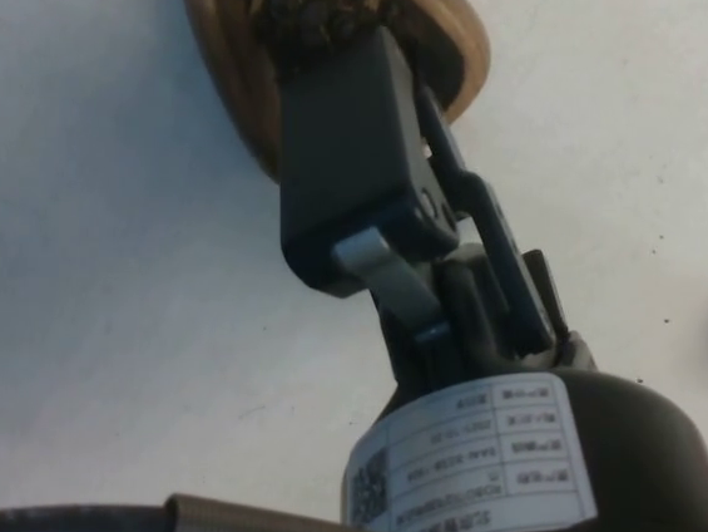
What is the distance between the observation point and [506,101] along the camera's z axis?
0.261m

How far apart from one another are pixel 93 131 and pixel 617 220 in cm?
20.1

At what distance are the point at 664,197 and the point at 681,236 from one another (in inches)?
1.05

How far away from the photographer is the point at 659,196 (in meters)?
0.304

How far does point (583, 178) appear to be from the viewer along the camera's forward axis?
29.1 centimetres

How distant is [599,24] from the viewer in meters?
0.248

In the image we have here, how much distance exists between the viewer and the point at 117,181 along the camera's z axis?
0.833 feet

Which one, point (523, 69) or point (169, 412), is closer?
point (523, 69)

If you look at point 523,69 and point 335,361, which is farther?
point 335,361

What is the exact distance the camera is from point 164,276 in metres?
0.284

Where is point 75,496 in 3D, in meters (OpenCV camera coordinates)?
(-0.132, 0.109, 0.364)

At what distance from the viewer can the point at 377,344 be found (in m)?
0.333

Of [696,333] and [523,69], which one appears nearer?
[523,69]

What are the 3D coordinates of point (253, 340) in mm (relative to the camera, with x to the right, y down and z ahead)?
(-42, 31, 316)

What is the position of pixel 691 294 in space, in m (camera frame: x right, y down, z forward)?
(0.155, 0.013, 0.350)

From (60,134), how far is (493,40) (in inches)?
5.47

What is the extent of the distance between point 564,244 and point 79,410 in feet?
0.704

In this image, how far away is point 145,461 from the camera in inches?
14.06

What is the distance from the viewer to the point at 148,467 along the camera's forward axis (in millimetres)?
360

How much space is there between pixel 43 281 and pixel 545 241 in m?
0.193

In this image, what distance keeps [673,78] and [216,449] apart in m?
0.251
